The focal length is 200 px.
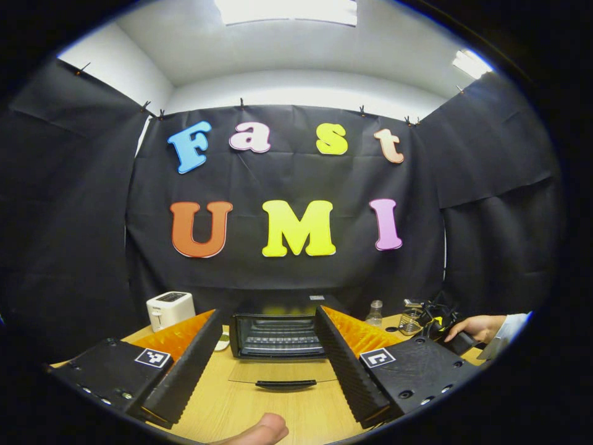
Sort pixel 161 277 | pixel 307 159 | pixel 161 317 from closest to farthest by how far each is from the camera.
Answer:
pixel 161 317
pixel 161 277
pixel 307 159

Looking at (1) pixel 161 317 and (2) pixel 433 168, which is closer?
(1) pixel 161 317

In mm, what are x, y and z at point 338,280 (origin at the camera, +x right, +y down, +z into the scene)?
(218, 324, 936)

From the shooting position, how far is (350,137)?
112.5 cm

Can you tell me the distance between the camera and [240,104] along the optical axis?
1.074 metres

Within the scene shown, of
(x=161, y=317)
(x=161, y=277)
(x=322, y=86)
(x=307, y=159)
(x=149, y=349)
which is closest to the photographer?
(x=149, y=349)

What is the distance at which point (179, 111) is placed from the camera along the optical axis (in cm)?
107.8

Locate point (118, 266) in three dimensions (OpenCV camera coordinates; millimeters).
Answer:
(-893, 253, 672)

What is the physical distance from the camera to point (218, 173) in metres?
0.966

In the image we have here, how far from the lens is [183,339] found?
8.2 cm

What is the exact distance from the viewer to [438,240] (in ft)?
3.338

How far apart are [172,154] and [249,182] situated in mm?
532

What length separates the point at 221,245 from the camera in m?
0.897

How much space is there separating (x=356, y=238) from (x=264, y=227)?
0.476 metres

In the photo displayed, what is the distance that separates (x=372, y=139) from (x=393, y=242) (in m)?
0.745

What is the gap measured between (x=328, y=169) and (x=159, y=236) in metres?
1.010

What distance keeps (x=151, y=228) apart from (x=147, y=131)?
74.8 centimetres

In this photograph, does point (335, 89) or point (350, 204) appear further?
point (335, 89)

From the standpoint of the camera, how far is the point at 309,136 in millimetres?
1074

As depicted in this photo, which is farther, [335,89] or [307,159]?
[335,89]

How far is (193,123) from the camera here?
0.977 metres

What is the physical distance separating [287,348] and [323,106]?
151.9 cm

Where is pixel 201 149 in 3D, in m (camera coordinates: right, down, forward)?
(-0.534, -0.481, 0.968)
